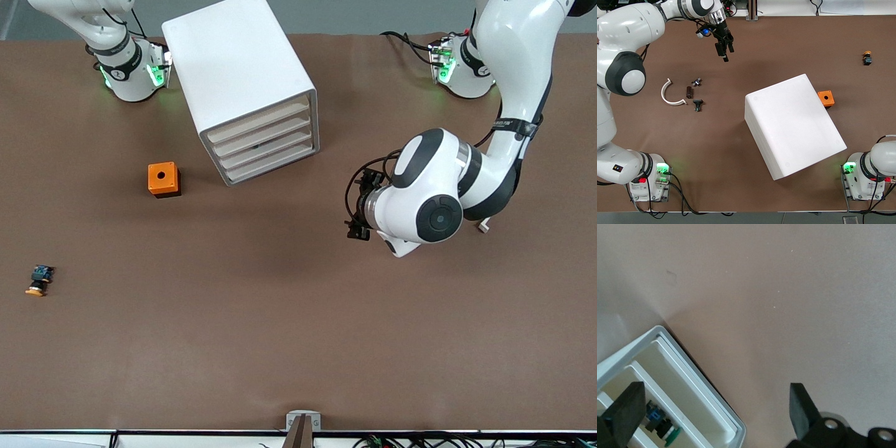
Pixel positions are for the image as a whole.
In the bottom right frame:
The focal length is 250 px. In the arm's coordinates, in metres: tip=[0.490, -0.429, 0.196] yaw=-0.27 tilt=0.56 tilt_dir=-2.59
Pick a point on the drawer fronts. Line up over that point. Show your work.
Drawer fronts: pixel (686, 399)
Where the gripper would land: (784, 283)
Gap right in the picture ≈ -0.169 m
Gap up in the picture ≈ -0.268 m
Picture right, in the arm's axes = (cos(yaw), sin(yaw)) = (cos(-0.27), sin(-0.27)) = (0.964, -0.267)
Picture up, in the arm's axes = (-sin(yaw), cos(yaw)) = (0.267, 0.964)
Move = gap right · picture right + gap up · picture up = -0.169 · (0.964, -0.267) + (-0.268) · (0.267, 0.964) = (-0.234, -0.213) m
Goal = tip + move = (0.490, -0.429) + (-0.234, -0.213) = (0.256, -0.642) m
Length of the move = √((-0.234)² + (-0.213)²) = 0.316 m
Already lined up (within 0.02 m)? 0.316 ≥ 0.02, so no
